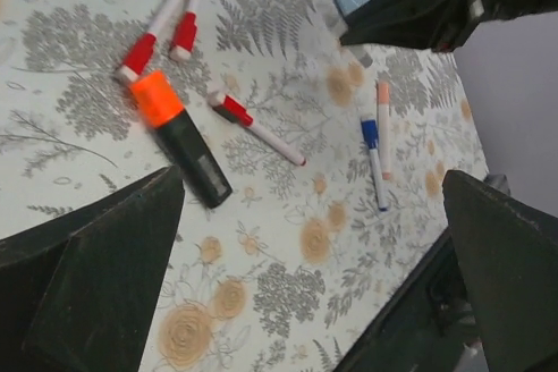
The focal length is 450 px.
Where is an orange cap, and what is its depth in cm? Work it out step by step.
Pixel: (158, 100)
Endpoints: (143, 78), (169, 120)
Size in the image = √((169 − 143)² + (120 − 78)²) = 49 px
Actual size ≈ 3.3 cm
Distance = focal length × actual size ÷ size in the image = 450 × 3.3 ÷ 49 = 30.3 cm
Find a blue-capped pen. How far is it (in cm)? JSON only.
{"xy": [369, 128], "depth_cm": 50.3}
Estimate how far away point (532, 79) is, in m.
0.761
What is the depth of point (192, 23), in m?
0.339
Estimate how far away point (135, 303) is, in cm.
11.2
